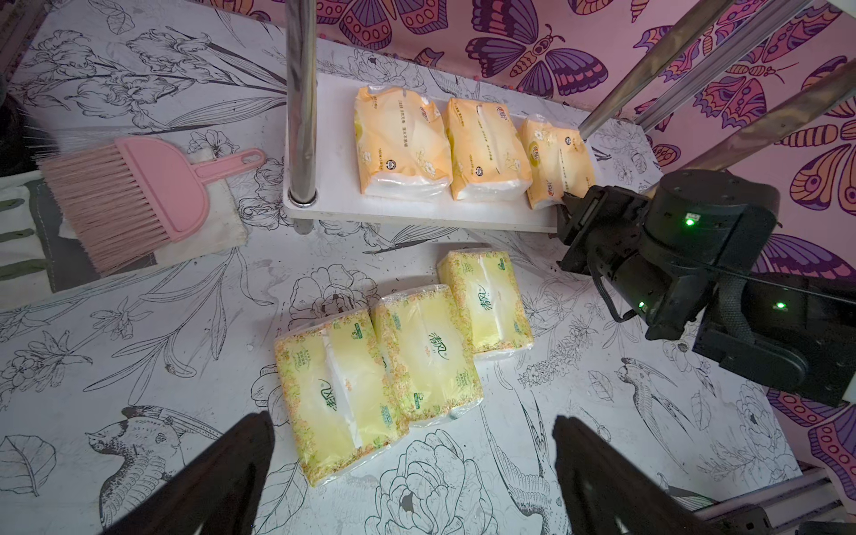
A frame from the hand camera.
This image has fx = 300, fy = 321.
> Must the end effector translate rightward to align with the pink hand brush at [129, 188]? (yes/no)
No
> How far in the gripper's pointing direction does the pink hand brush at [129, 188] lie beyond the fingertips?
Approx. 9.7 in
